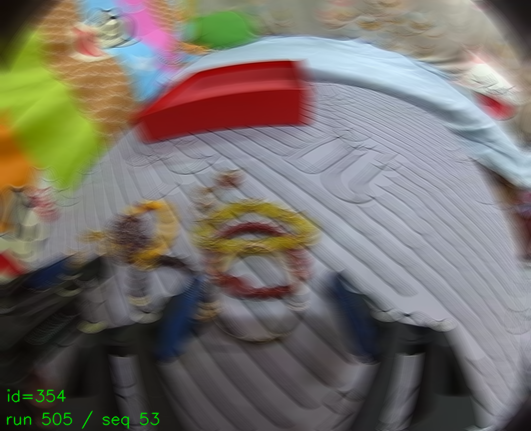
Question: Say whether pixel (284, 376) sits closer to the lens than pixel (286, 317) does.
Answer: yep

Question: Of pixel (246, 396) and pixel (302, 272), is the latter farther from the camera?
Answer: yep

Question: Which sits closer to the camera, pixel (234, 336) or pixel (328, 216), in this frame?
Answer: pixel (234, 336)

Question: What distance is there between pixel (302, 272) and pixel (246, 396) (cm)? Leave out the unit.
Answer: 8.4

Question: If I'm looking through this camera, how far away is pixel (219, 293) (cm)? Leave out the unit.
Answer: 12.5

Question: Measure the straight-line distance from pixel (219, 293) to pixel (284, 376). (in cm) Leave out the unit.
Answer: 6.6

